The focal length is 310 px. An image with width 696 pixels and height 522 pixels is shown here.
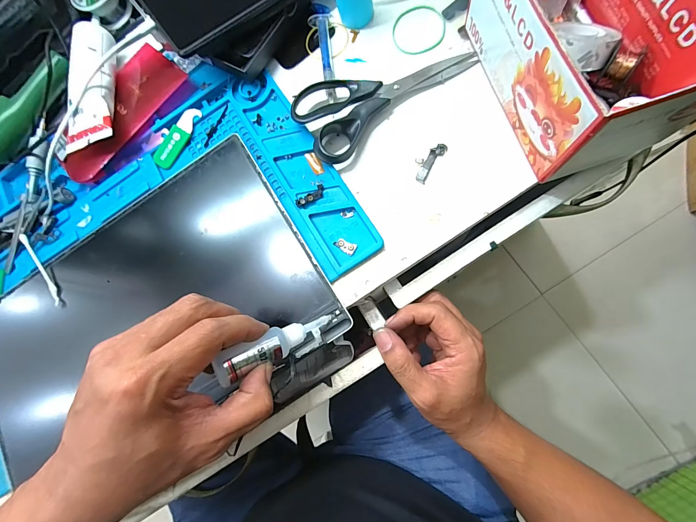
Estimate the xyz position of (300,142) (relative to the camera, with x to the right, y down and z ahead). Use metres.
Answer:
(-0.047, -0.116, 0.309)

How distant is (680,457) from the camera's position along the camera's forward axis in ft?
2.599

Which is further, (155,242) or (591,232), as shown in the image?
(591,232)

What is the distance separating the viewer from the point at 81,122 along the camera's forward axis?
315 millimetres

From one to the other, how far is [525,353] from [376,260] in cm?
80.1

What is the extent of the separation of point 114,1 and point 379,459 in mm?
626

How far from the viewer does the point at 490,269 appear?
0.925 m

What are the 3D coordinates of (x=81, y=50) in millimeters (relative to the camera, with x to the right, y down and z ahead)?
(-280, -221, 329)

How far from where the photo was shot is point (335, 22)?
331mm

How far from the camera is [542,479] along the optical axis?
0.906ft

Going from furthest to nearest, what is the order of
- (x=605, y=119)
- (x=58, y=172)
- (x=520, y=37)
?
(x=58, y=172) > (x=520, y=37) > (x=605, y=119)

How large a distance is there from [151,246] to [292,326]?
2.456 feet

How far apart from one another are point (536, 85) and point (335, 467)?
42.2 centimetres

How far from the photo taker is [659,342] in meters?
0.854

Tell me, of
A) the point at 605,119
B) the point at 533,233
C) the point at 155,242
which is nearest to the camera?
the point at 605,119

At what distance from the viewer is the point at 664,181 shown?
0.945 meters

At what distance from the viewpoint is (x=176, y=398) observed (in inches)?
6.94

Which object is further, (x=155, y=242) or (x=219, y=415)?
(x=155, y=242)

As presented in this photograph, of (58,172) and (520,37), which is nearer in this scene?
(520,37)

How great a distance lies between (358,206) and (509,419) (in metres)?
0.251

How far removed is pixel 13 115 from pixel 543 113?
0.525 metres

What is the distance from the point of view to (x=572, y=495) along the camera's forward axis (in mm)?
272

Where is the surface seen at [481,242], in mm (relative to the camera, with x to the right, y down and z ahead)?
(121, -17, 284)
